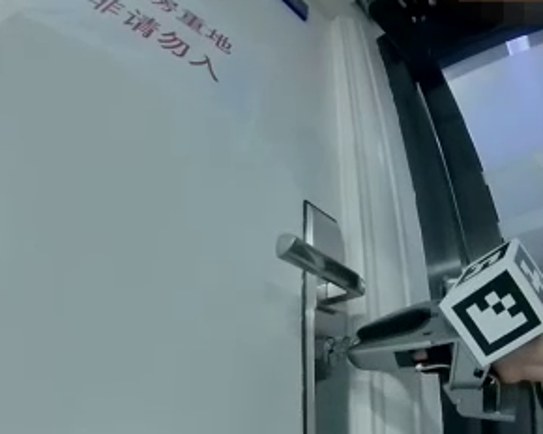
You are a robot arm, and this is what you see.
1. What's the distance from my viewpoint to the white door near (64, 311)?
approx. 16.8 cm
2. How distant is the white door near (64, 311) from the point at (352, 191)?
approx. 41.5 cm
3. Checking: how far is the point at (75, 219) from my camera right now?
approx. 20.1 cm
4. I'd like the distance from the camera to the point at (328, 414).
approx. 25.4 cm
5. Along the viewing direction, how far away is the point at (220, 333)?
approx. 23.2 cm
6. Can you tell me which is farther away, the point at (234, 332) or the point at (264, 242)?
the point at (264, 242)
